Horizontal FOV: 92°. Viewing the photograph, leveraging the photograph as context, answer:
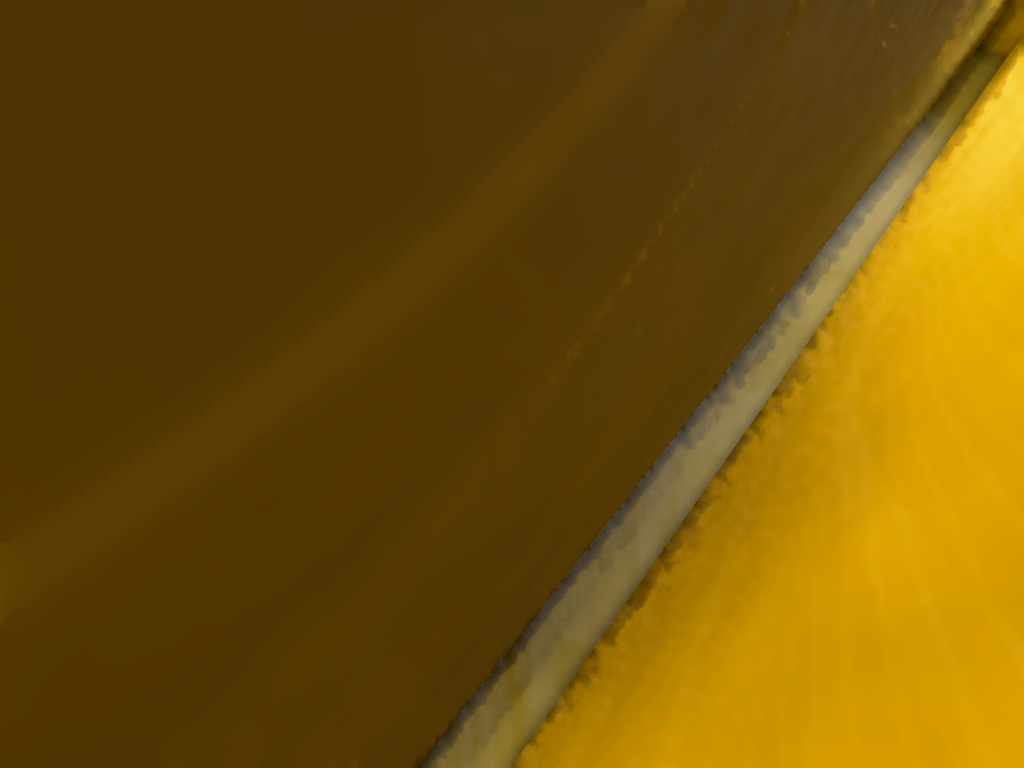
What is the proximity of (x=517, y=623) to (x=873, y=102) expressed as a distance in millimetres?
1268

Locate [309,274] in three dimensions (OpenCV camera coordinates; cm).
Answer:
(-5.1, -2.7, 12.4)

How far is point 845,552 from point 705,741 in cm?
14.4

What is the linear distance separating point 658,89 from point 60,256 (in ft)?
0.70

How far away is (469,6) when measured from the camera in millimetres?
115

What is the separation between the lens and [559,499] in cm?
63.1

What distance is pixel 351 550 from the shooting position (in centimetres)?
23.6

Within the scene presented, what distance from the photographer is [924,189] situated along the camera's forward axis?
6.549 ft

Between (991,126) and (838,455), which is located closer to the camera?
(838,455)

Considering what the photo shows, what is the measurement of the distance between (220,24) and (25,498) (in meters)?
0.10

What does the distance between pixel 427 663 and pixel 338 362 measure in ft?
1.76

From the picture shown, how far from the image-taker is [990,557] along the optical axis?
0.18 meters

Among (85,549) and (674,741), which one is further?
(674,741)

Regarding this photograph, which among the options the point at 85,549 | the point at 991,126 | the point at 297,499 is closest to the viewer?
the point at 85,549

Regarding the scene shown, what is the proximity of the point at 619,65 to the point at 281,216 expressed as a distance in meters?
0.14

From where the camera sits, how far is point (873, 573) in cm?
25.4

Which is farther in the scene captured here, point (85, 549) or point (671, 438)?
point (671, 438)

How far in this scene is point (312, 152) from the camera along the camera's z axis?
0.348 feet

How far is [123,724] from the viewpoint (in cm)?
17.3

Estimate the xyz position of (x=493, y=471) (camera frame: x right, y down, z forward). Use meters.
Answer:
(-0.013, 0.060, 0.341)

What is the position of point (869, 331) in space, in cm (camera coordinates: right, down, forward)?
(58.2, -8.5, 80.7)

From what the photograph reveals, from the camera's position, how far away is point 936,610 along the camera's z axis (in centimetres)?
19.0

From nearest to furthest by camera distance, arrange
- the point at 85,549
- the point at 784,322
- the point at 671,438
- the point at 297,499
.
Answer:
1. the point at 85,549
2. the point at 297,499
3. the point at 671,438
4. the point at 784,322
